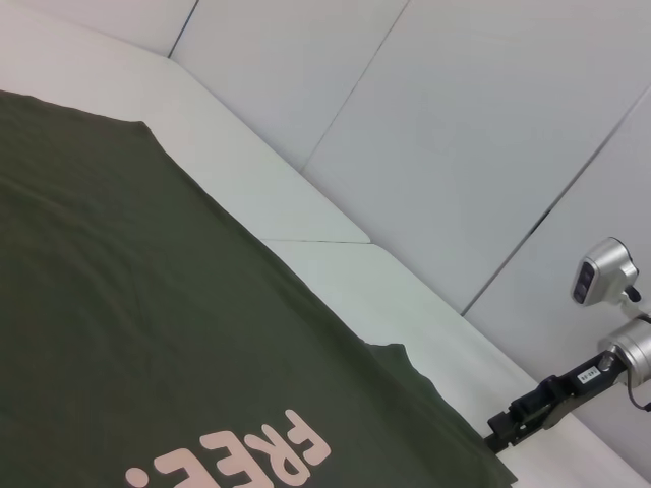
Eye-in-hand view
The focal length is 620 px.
Query: Point [70, 140] or point [429, 149], which one's closer?
Result: point [70, 140]
Query: Point [363, 226] or point [599, 52], which one's closer?
Result: point [599, 52]
Query: Point [220, 169] or point [57, 100], which one's closer?
Result: point [57, 100]
Query: Say the depth of point [429, 84]. Report lengths in centimetres.
Result: approximately 95.8 centimetres
Query: How far off is point [70, 140] from point [220, 169] in centimetres?
Result: approximately 24.1 centimetres
